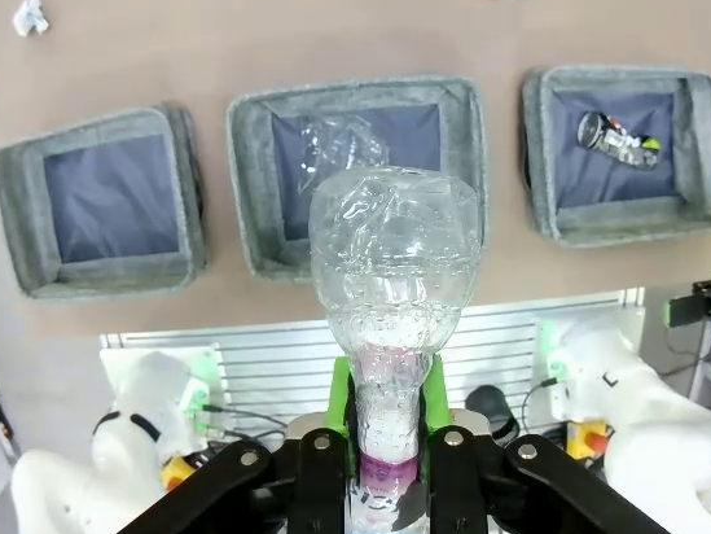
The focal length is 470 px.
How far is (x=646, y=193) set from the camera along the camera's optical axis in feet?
1.932

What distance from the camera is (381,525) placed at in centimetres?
13.8

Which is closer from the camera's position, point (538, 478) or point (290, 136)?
point (538, 478)

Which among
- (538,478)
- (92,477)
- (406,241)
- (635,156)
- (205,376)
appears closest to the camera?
(538,478)

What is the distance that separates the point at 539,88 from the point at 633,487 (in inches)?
19.96

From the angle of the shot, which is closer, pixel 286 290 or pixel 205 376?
pixel 286 290

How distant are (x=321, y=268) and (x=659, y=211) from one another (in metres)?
0.649

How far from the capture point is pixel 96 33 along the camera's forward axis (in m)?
0.515

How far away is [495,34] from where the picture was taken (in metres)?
0.530

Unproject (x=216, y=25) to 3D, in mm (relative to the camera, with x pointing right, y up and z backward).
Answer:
(-176, 304, -522)

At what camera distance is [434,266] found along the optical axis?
12.8 cm

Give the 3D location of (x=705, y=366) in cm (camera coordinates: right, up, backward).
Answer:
(156.1, -44.6, -165.5)

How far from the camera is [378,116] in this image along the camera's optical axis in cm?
55.8

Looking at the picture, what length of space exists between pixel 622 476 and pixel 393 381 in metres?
0.548

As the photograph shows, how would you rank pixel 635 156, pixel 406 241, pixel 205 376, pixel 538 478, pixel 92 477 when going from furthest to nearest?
pixel 205 376 → pixel 635 156 → pixel 92 477 → pixel 406 241 → pixel 538 478

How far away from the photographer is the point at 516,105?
55.9 centimetres

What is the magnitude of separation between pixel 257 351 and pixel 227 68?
1.604ft

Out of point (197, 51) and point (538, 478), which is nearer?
point (538, 478)

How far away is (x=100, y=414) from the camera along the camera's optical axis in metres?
1.750

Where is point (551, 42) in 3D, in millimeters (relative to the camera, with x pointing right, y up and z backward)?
(256, 295, -532)

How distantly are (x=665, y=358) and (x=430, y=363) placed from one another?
6.645 ft

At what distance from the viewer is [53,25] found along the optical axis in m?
0.505

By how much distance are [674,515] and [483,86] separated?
592 mm
